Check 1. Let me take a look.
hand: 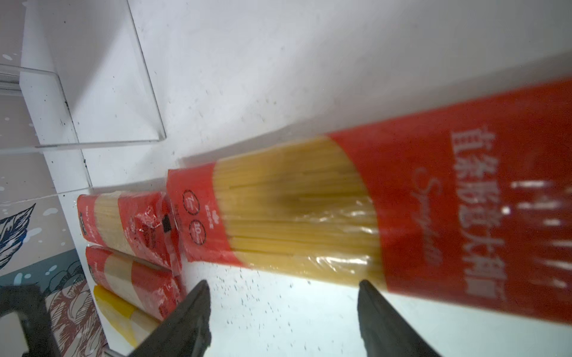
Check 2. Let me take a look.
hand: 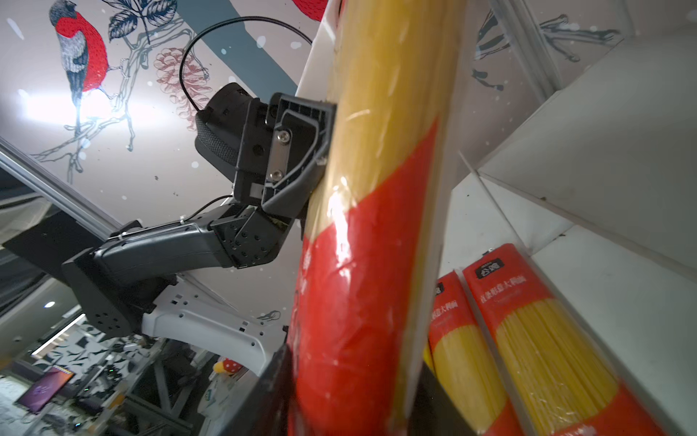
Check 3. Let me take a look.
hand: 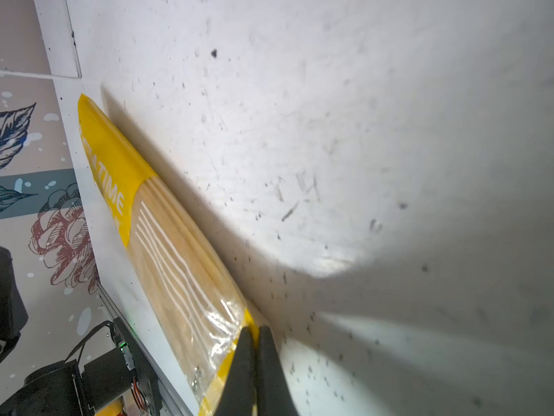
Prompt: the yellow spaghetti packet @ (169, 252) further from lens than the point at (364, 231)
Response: Yes.

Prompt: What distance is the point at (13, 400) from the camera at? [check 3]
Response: Approx. 26.2cm.

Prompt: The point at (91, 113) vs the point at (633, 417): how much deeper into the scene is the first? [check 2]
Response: Approx. 36.2cm.

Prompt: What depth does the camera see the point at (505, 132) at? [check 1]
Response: Approx. 7.2cm.

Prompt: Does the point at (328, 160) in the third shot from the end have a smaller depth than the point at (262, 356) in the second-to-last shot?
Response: Yes.

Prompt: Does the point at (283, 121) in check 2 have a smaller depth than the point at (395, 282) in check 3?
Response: No.

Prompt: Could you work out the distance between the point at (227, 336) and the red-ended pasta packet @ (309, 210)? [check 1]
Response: Approx. 20.3cm.

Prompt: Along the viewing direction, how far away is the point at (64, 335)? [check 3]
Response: Approx. 53.6cm.

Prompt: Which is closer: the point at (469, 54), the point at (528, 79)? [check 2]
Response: The point at (469, 54).

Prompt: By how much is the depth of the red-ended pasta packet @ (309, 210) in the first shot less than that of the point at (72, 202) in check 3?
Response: 41.3cm.

